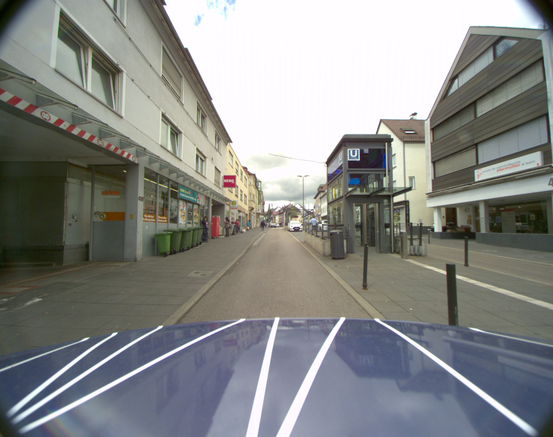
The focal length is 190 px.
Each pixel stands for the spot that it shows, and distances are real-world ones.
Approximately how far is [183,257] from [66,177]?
14.8 ft

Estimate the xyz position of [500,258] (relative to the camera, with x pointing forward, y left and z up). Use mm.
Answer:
(8345, -9586, -1626)

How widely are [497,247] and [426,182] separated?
9.83 metres

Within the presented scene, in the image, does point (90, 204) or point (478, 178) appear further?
point (478, 178)

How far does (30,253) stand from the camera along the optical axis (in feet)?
19.4

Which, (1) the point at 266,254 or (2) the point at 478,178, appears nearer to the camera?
(1) the point at 266,254

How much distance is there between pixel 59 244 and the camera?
235 inches

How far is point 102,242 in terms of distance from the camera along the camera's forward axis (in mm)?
6638

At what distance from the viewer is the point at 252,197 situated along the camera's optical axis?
34178 mm

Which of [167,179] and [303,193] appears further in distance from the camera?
[303,193]

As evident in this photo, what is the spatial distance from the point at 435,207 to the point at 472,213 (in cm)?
258

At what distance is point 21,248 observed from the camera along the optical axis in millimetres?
5936

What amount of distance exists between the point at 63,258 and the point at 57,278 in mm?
1178

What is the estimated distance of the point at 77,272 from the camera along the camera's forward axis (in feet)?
19.3

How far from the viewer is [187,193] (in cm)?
1021

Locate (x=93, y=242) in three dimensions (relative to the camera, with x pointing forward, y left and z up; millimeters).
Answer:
(6670, 6309, -757)

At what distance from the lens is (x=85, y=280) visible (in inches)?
201

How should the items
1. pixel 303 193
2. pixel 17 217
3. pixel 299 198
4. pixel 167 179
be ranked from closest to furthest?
pixel 17 217 < pixel 167 179 < pixel 303 193 < pixel 299 198

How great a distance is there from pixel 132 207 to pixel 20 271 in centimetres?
334

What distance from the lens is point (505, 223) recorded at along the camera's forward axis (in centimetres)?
1310

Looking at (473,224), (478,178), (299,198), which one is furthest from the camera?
(299,198)

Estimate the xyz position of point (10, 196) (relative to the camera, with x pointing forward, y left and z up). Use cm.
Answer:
(599, 822, 74)

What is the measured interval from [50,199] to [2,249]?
2048 millimetres
